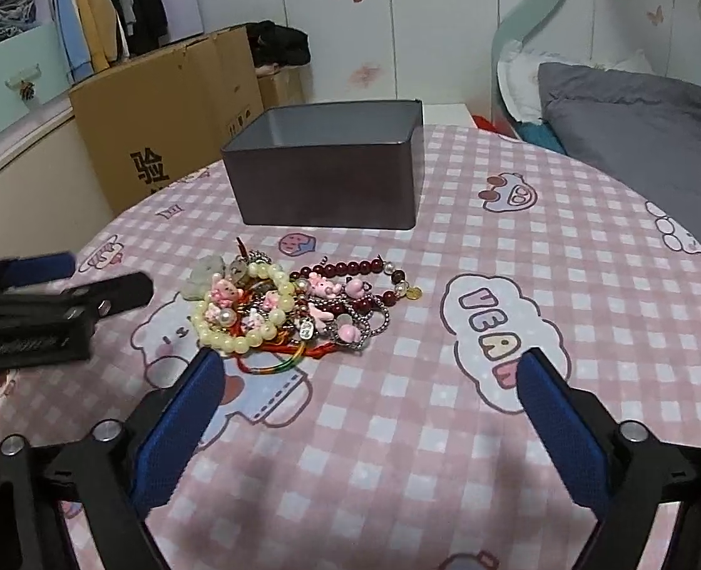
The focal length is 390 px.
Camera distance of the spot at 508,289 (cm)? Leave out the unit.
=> 21.8
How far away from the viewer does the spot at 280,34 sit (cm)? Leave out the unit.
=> 102.6
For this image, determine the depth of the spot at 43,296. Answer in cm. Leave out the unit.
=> 12.4
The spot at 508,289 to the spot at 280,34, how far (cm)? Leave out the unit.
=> 117.4
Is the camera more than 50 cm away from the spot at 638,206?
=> Nope.
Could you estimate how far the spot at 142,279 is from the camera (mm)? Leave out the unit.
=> 177
